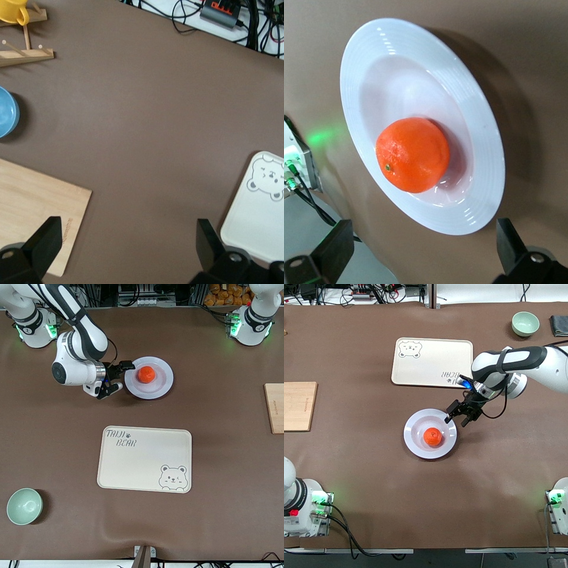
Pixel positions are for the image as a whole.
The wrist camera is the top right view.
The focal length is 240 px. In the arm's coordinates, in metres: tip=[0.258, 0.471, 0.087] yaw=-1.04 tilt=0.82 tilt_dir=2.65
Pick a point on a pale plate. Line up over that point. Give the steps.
Pale plate: pixel (484, 144)
Where the gripper would land: (477, 178)
Gap right in the image ~ 0.006 m
Gap up in the image ~ 0.037 m
Image right, in the arm's axes = (cos(yaw), sin(yaw)) = (cos(-1.04), sin(-1.04)) = (0.506, -0.862)
Image up, in the arm's axes = (-sin(yaw), cos(yaw)) = (0.862, 0.506)
Move = gap right * image right + gap up * image up = 0.006 * (0.506, -0.862) + 0.037 * (0.862, 0.506) = (0.035, 0.014) m
Goal = tip + move = (0.258, 0.471) + (0.035, 0.014) = (0.293, 0.485) m
Distance to move = sqrt(0.035**2 + 0.014**2) = 0.038 m
Already lined up (within 0.02 m)? 0.038 >= 0.02, so no
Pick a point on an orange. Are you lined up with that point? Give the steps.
Orange: pixel (413, 154)
Where the gripper would land: (477, 178)
Gap right in the image ~ -0.055 m
Gap up in the image ~ 0.011 m
Image right, in the arm's axes = (cos(yaw), sin(yaw)) = (cos(-1.04), sin(-1.04)) = (0.506, -0.862)
Image up, in the arm's axes = (-sin(yaw), cos(yaw)) = (0.862, 0.506)
Move = gap right * image right + gap up * image up = -0.055 * (0.506, -0.862) + 0.011 * (0.862, 0.506) = (-0.018, 0.053) m
Goal = tip + move = (0.258, 0.471) + (-0.018, 0.053) = (0.240, 0.524) m
Distance to move = sqrt((-0.018)**2 + 0.053**2) = 0.056 m
Lined up (within 0.02 m)? 0.056 >= 0.02, so no
